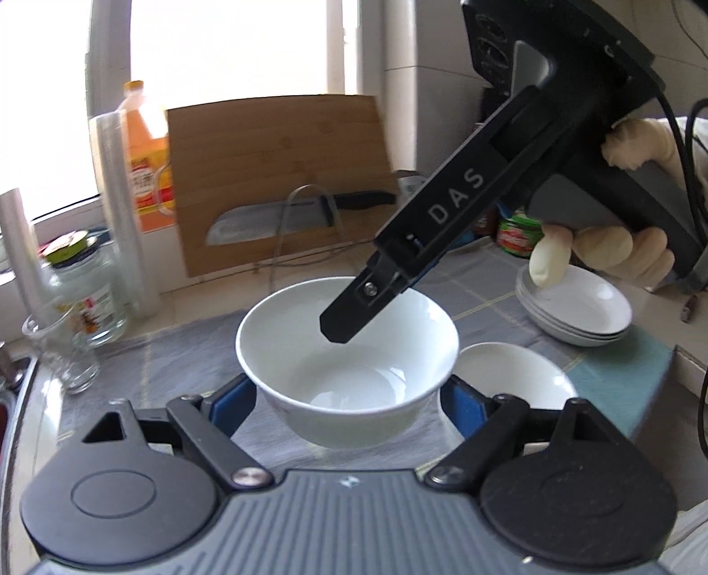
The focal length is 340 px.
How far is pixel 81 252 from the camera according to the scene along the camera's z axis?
338mm

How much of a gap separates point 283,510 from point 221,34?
75.0 centimetres

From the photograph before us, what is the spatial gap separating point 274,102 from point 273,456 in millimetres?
484

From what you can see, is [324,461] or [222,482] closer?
[222,482]

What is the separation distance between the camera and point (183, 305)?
0.46m

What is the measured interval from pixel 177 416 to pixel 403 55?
71.8 centimetres

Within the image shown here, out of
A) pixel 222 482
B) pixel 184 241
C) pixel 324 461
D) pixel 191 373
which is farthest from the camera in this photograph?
pixel 184 241

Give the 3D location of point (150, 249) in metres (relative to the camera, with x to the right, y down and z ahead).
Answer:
(-0.320, -0.062, 0.459)

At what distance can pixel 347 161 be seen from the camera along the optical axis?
51.9 cm

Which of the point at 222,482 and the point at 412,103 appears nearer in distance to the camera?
the point at 222,482

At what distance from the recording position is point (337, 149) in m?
0.51

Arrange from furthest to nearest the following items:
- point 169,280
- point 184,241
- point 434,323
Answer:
point 169,280
point 184,241
point 434,323

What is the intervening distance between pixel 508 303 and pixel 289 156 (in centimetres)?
38.7

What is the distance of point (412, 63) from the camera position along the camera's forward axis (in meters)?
0.55

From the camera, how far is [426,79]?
57.1 centimetres

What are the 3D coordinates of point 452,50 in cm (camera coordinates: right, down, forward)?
(20.9, -50.2, 55.7)

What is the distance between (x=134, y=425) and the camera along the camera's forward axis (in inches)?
2.76

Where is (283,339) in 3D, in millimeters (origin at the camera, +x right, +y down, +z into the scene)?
(-35, 26, 163)

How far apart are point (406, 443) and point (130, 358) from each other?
1.117ft

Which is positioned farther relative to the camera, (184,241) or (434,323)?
(184,241)

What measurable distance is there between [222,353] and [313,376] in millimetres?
237

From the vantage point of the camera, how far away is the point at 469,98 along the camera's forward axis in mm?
626

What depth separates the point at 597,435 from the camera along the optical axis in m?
0.07
